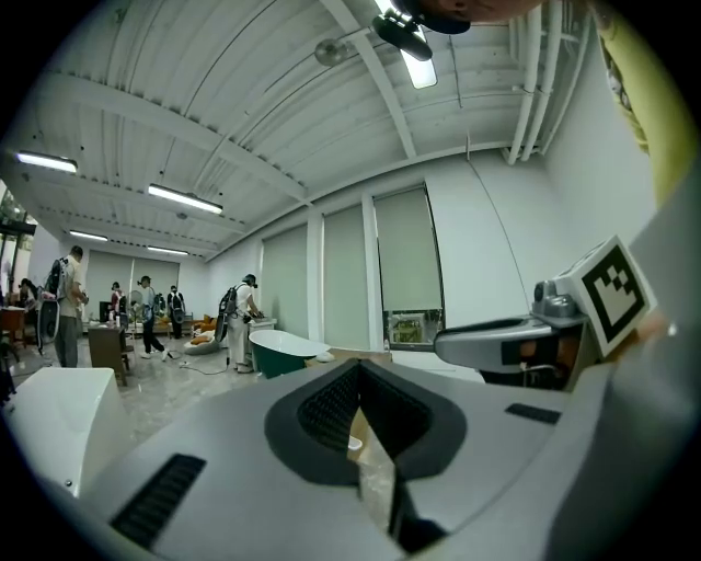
Could you check if the spot at 252,319 is closer to the camera than 120 centimetres? (yes/no)
No
The spot at 451,199 is how far from the camera? Roughly is fine. Spell it out.
One hundred sixty-three centimetres
how far away is the spot at 306,335 from the camera in this shot
Roughly is fine. Spell it out.
Two hundred sixty-one centimetres
How much distance lies between the spot at 265,167 and the spot at 451,199, point to point? Roughly is fine. Spell it out.
Two hundred thirty-four centimetres
How far off is the spot at 349,155 from whoever took this picture? Roughly is fine. Spell it out.
One hundred eighty-three centimetres
how far between the spot at 349,155 and the spot at 252,319
Roughly is fine. Spell it out.
Two hundred eighty-eight centimetres
Quick one: depth of the spot at 265,167? Roughly is fine. Spell it out.
One hundred seventy-seven centimetres
Any idea how far the spot at 259,318 is from the spot at 328,302? Roughly is fine. Spell it out.
One hundred thirty centimetres
